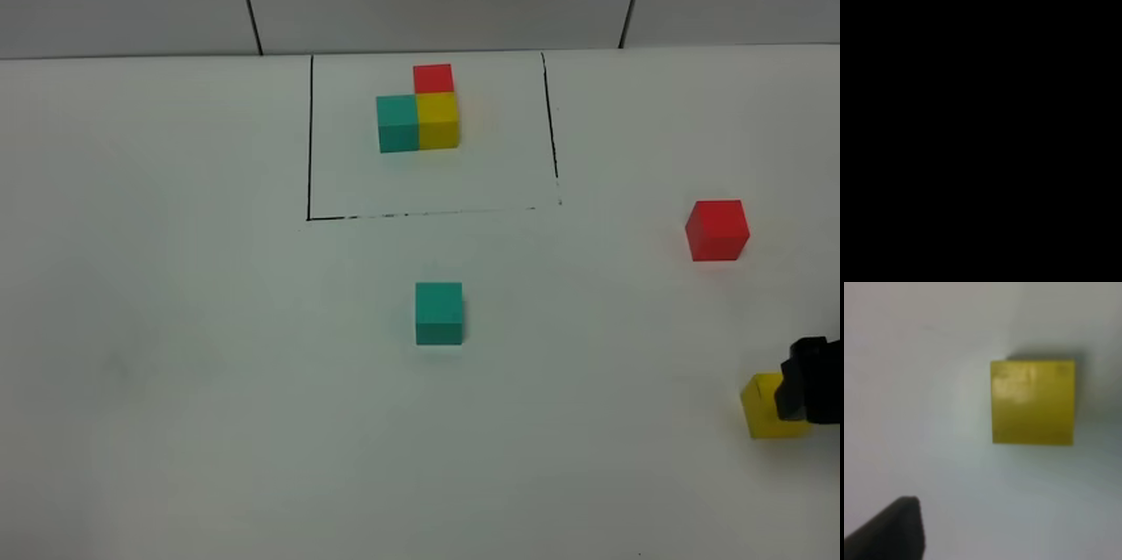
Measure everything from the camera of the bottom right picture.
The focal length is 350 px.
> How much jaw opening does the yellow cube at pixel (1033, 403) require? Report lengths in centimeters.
I'd say 4 cm.
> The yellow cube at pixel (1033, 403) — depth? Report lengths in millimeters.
About 166 mm from the camera.
